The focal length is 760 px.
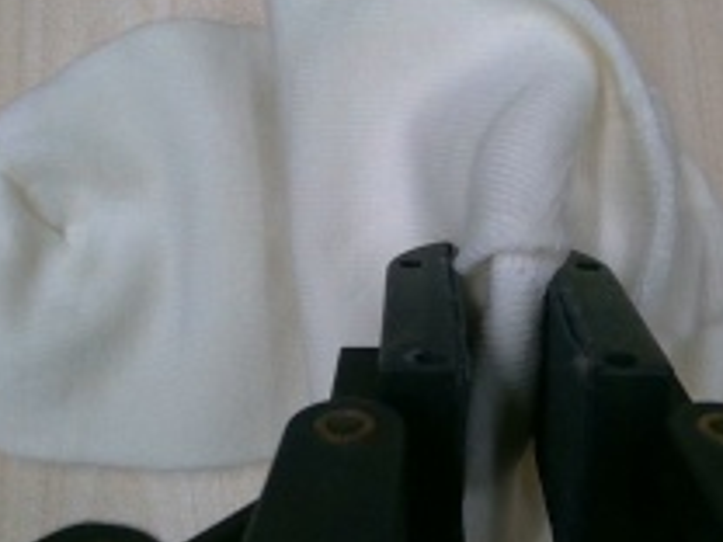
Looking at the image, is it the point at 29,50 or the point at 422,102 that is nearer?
the point at 422,102

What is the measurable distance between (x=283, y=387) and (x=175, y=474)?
27 millimetres

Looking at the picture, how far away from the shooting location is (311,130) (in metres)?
0.119

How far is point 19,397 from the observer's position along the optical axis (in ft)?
0.507

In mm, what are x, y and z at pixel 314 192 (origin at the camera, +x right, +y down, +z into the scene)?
(-7, -12, 120)

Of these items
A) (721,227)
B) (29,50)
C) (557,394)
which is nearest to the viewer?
(557,394)

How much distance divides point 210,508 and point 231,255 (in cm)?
4.9

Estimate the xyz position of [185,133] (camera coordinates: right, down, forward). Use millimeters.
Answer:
(-35, -27, 153)

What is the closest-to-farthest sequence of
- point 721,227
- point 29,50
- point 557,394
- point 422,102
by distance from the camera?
point 557,394 < point 422,102 < point 721,227 < point 29,50

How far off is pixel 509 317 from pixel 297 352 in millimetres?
62

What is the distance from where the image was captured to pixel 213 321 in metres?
0.150

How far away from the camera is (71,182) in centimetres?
15.5

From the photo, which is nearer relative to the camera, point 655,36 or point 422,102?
point 422,102

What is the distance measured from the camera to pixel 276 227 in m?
0.149

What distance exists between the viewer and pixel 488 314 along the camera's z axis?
3.80 inches

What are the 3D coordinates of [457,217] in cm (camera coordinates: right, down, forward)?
(1.4, -0.8, 11.0)

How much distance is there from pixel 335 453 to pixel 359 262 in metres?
0.053

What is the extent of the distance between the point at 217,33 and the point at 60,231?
0.166 ft

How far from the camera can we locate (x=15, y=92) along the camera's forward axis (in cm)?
15.8

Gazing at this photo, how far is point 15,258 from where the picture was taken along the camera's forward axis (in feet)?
0.512

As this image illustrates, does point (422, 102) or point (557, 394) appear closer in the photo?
point (557, 394)

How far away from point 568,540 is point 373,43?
0.076 m

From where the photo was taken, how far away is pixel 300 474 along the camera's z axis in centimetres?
6.5
